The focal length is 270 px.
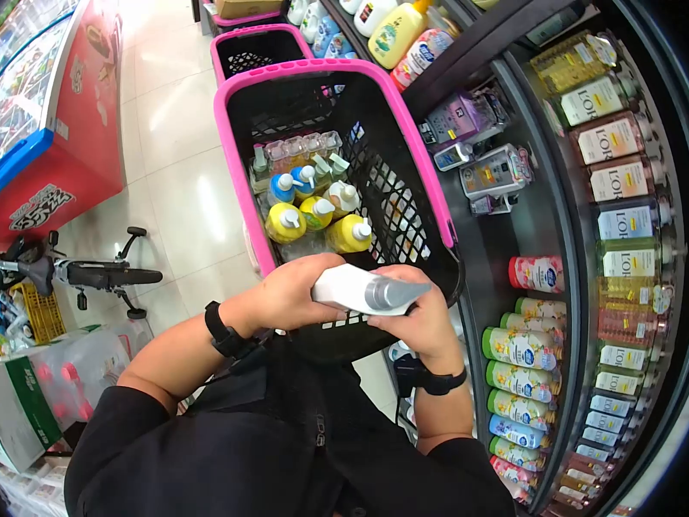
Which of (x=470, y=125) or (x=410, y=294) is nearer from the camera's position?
(x=410, y=294)

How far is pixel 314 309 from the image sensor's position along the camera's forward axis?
0.314 m

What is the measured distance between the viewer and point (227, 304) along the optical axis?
30.5 centimetres

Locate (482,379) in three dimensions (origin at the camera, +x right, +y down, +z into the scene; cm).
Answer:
(42.3, 36.0, 66.1)

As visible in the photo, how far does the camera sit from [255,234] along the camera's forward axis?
386 millimetres

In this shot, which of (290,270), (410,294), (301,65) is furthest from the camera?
(301,65)

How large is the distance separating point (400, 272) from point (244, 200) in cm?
25.4

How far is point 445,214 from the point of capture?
1.650 ft

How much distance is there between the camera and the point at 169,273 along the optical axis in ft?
3.520

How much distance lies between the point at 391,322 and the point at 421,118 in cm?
49.2

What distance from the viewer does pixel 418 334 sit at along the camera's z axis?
30.7 centimetres

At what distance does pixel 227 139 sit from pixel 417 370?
1.499 ft

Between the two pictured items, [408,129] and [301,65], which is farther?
[408,129]

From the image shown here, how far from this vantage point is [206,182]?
1.543m

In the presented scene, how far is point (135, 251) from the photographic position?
3.316 feet

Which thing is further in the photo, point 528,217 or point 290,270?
point 528,217

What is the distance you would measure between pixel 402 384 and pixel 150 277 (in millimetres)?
1079

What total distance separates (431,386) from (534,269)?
498mm

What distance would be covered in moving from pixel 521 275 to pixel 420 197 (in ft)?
1.318

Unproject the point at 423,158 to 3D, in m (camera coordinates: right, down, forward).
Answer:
(0.163, -0.199, 0.493)

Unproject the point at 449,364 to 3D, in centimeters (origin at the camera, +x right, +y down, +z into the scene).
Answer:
(14.3, 14.3, 31.8)

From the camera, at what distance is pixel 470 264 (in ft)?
2.029

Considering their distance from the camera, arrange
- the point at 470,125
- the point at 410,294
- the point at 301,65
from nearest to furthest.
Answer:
the point at 410,294
the point at 301,65
the point at 470,125
